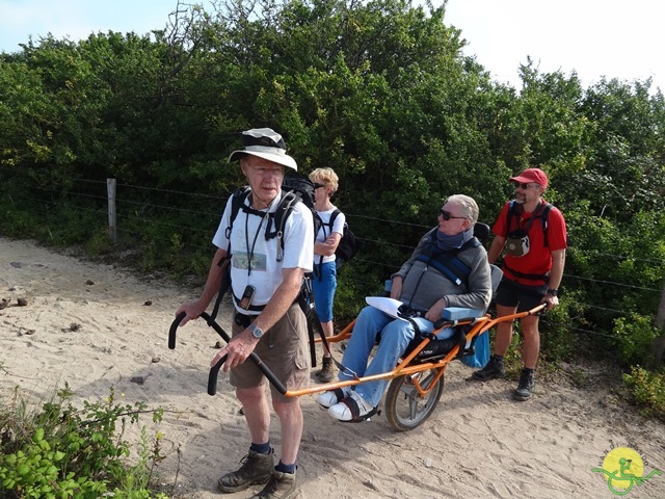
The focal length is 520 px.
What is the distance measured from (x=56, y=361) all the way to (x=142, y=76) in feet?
21.9

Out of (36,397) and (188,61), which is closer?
(36,397)

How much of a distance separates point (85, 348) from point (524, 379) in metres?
4.23

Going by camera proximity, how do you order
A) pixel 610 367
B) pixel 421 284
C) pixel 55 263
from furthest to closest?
pixel 55 263 → pixel 610 367 → pixel 421 284

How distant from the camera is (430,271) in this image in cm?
399

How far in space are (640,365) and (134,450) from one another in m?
4.80

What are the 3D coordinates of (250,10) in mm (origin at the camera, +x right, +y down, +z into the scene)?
(-1438, -4203, 9219)

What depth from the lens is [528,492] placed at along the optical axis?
3.46 metres

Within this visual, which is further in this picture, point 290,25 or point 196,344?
point 290,25

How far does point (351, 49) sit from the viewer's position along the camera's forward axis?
29.2 ft

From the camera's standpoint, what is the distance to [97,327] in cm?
574

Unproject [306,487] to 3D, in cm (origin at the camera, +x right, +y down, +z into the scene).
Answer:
(-17, 153, 336)

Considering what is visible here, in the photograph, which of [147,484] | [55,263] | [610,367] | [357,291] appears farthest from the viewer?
[55,263]

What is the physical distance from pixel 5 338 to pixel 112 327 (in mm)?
1004

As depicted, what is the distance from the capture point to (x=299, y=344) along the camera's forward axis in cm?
292

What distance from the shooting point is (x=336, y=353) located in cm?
553

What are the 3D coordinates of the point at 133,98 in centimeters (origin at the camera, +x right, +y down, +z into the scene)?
(-377, -286, 991)

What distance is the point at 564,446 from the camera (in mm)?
4047

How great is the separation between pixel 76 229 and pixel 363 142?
17.9 feet

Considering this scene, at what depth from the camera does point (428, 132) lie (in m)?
7.21

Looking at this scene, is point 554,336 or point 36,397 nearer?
point 36,397

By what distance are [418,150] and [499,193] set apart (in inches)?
59.4

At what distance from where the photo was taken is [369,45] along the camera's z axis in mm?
9000
